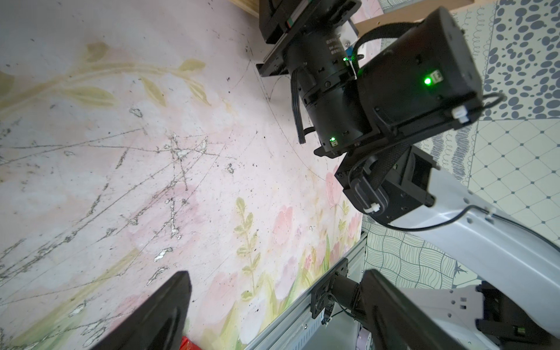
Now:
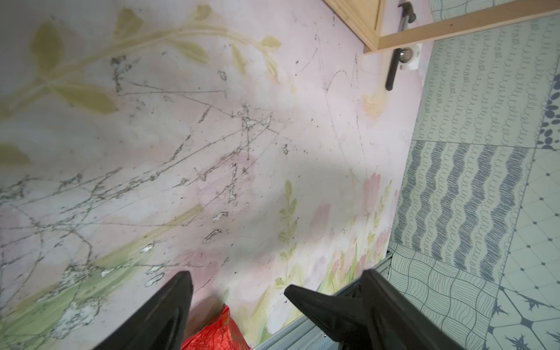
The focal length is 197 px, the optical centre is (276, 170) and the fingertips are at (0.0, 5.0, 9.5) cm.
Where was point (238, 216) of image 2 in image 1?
[186, 247]
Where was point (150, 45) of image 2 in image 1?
[31, 101]
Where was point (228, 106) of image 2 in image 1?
[150, 142]
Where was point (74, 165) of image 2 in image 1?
out of view
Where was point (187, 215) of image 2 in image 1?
[121, 263]
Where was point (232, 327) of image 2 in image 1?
out of view
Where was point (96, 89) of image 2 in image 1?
out of view
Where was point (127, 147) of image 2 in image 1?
[25, 216]
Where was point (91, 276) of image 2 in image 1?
out of view
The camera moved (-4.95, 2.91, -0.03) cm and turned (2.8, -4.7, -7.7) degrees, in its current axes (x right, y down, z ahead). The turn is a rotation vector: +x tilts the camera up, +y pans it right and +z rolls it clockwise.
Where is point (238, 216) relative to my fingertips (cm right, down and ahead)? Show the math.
Match in image 1: (186, 247)
Lens distortion: small
Without the rotation = (186, 247) rotated by (-2.8, 4.7, 7.7) degrees = (194, 244)
Disparity in x = 194 - 238 = -44 px
Pixels from centre = 194 - 276 = -82 px
Depth = (focal length * move right - pixels from centre * move ahead) / disparity = (197 * (-4.95) - (-82) * (-0.03)) / (-44) = (-975.15 - 2.46) / (-44) = -977.61 / (-44) = 22.2 cm
Right of the camera ~ -4.3 cm
Down from the camera ~ 4.8 cm
From the fingertips = (right, down, depth) - fingertips = (-4.3, 4.8, 22.2) - (0.0, 5.0, 9.5) = (-4.3, -0.2, 12.7) cm
Between the fingers? no
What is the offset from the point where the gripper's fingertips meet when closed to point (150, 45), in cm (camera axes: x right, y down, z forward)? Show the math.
Match in image 1: (31, 101)
Lens distortion: small
Without the rotation = (31, 101) rotated by (-2.8, 4.7, 7.7) degrees = (81, 89)
Disparity in x = 81 - 150 = -69 px
Pixels from centre = 81 - 276 = -195 px
Depth = (focal length * move right - pixels from centre * move ahead) / disparity = (197 * (-4.95) - (-195) * (-0.03)) / (-69) = (-975.15 - 5.85) / (-69) = -981 / (-69) = 14.2 cm
Right of the camera ~ -9.1 cm
Down from the camera ~ -8.5 cm
From the fingertips = (right, down, depth) - fingertips = (-9.1, -8.5, 14.2) - (0.0, 5.0, 9.5) = (-9.1, -13.5, 4.7) cm
Between the fingers? no
